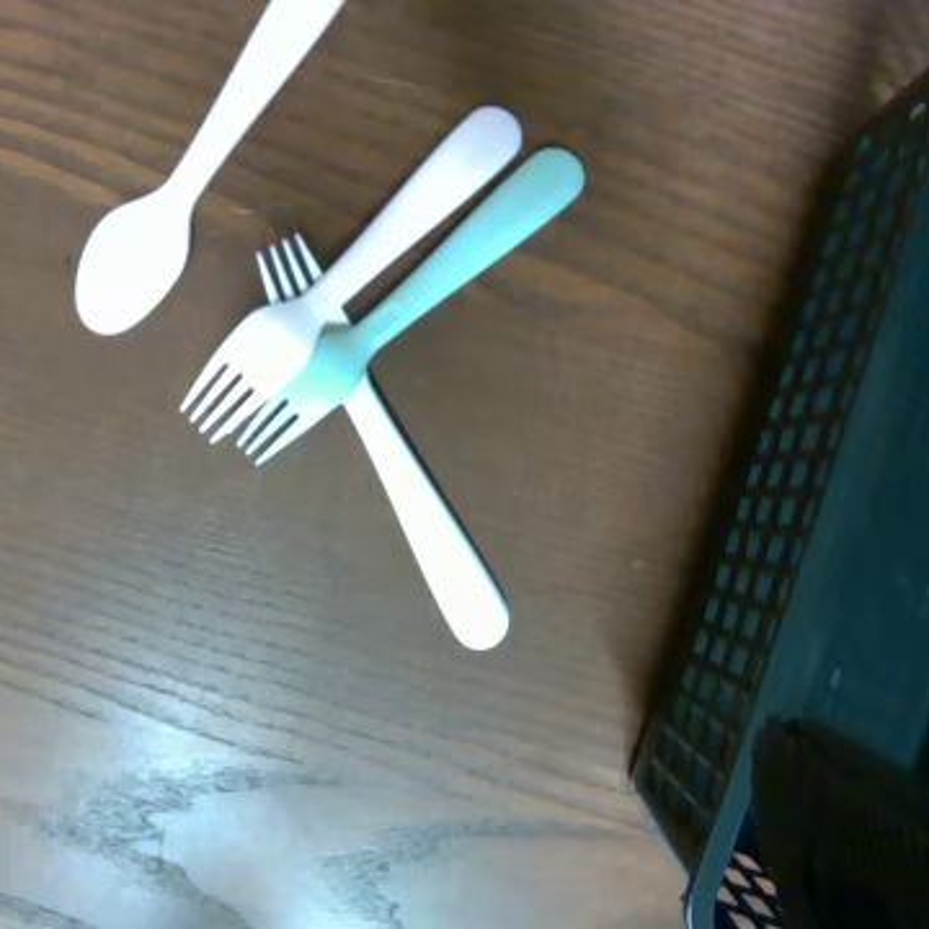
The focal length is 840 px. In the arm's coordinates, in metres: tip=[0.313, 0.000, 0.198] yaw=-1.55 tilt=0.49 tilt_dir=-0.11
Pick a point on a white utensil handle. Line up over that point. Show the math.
White utensil handle: pixel (455, 569)
Where the gripper would land: (310, 574)
Offset right in the image ≈ 0.052 m
Offset up in the image ≈ 0.003 m
Image right, in the arm's axes = (cos(yaw), sin(yaw)) = (cos(-1.55), sin(-1.55)) = (0.021, -1.000)
Image up, in the arm's axes = (-sin(yaw), cos(yaw)) = (1.000, 0.021)
Move = offset right · image right + offset up · image up = 0.052 · (0.021, -1.000) + 0.003 · (1.000, 0.021) = (0.004, -0.052) m
Goal = tip + move = (0.313, 0.000) + (0.004, -0.052) = (0.317, -0.052) m
Distance to move = √(0.004² + (-0.052)²) = 0.052 m
Lined up to begin with (within 0.02 m)? 0.052 ≥ 0.02, so no
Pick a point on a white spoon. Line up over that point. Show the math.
White spoon: pixel (132, 259)
Where the gripper would land: (310, 574)
Offset right in the image ≈ -0.064 m
Offset up in the image ≈ 0.111 m
Image right, in the arm's axes = (cos(yaw), sin(yaw)) = (cos(-1.55), sin(-1.55)) = (0.021, -1.000)
Image up, in the arm's axes = (-sin(yaw), cos(yaw)) = (1.000, 0.021)
Move = offset right · image right + offset up · image up = -0.064 · (0.021, -1.000) + 0.111 · (1.000, 0.021) = (0.110, 0.066) m
Goal = tip + move = (0.313, 0.000) + (0.110, 0.066) = (0.423, 0.066) m
Distance to move = √(0.110² + 0.066²) = 0.128 m
Lined up to begin with (within 0.02 m)? 0.128 ≥ 0.02, so no
